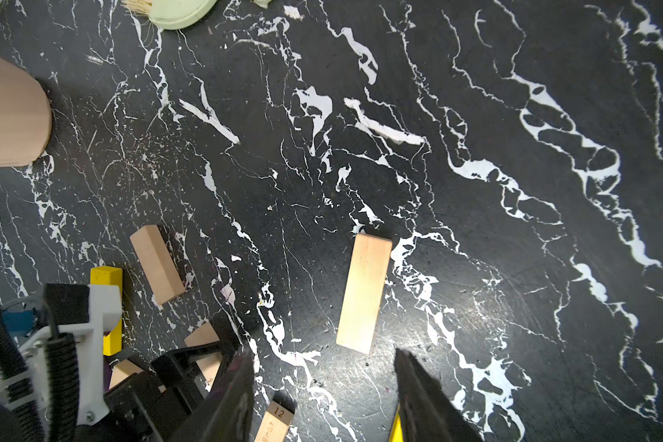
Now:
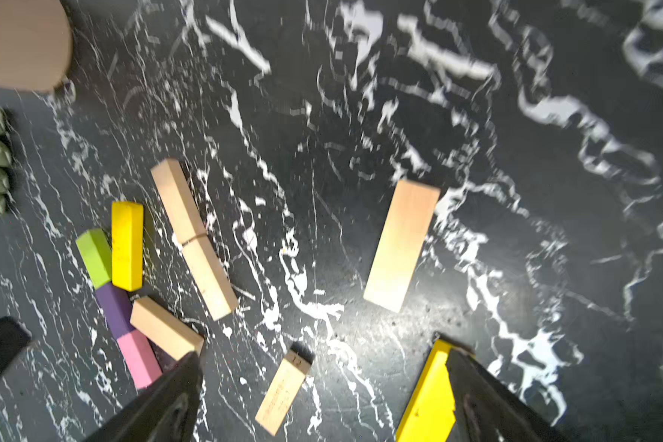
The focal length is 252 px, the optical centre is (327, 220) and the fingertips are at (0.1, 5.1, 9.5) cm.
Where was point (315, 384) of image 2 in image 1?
[299, 433]
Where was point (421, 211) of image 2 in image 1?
[378, 260]
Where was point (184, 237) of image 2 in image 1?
[163, 298]
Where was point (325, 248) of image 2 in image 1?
[299, 298]
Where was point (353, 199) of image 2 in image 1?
[320, 251]
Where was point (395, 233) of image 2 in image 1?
[358, 281]
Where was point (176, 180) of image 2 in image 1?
[154, 243]
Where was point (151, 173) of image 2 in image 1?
[129, 238]
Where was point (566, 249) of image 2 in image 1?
[503, 283]
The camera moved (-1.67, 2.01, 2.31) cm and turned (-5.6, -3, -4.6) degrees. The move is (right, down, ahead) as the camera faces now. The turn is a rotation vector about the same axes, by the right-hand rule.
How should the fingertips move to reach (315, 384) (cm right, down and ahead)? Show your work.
Same point in image 1: (299, 433)
Lens distortion: small, but non-square pixels can throw off triangulation
Depth ≈ 24.1 cm
Right of the camera ≈ -1.1 cm
Down from the camera ≈ 14.7 cm
Offset = (right, down, depth) - fingertips = (-1.1, 14.7, 24.1) - (0.1, 5.1, 9.5) = (-1.2, 9.6, 14.6) cm
Between the fingers? no
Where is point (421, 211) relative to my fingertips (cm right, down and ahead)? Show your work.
Same point in image 1: (378, 260)
Lens distortion: small
With the camera's turn undone = (378, 260) rotated by (5.6, 3, 4.6) degrees = (389, 240)
Shift in x = 389 - 421 = -32 px
Pixels from centre = 389 - 327 = 62 px
Depth = (focal length * move right - pixels from centre * move ahead) / shift = (252 * (-1.67) - 62 * 2.31) / (-32) = (-420.84 - 143.22) / (-32) = -564.06 / (-32) = 17.6 cm
Right of the camera = (x - centre x) * depth / focal length = (421 - 327) * 17.6 / 252 = 6.6 cm
Down from the camera = (y - centre y) * depth / focal length = (211 - 220) * 17.6 / 252 = -0.6 cm
Offset = (right, down, depth) - fingertips = (6.6, -0.6, 17.6) - (0.1, 5.1, 9.5) = (6.5, -5.7, 8.1) cm
Between the fingers? no
